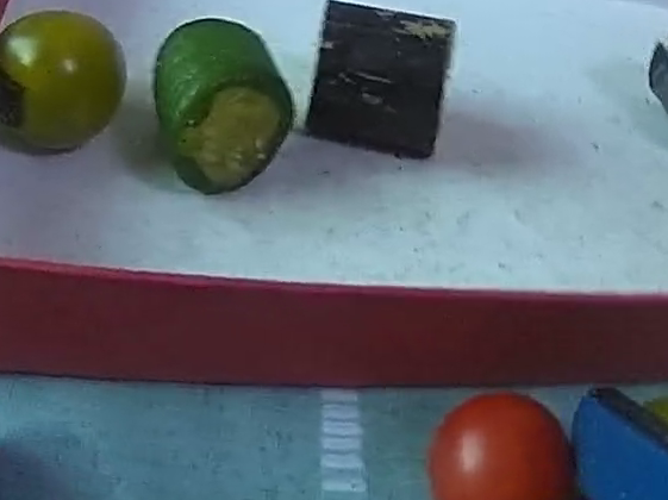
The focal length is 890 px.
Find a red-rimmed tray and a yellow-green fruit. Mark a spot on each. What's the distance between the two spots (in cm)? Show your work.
Red-rimmed tray: at (563, 242), depth ≈ 21.7 cm
Yellow-green fruit: at (55, 64), depth ≈ 20.1 cm
Gap across the image ≈ 13.1 cm
Depth gap = 21.7 - 20.1 = 1.6 cm
Total distance = √(gap across the image² + depth gap²) = √(13.1² + 1.6²) = 13.2 cm
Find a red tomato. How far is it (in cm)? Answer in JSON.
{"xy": [498, 451], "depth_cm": 14.4}
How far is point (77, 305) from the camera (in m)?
0.152
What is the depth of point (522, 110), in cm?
26.1
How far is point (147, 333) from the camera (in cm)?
15.8
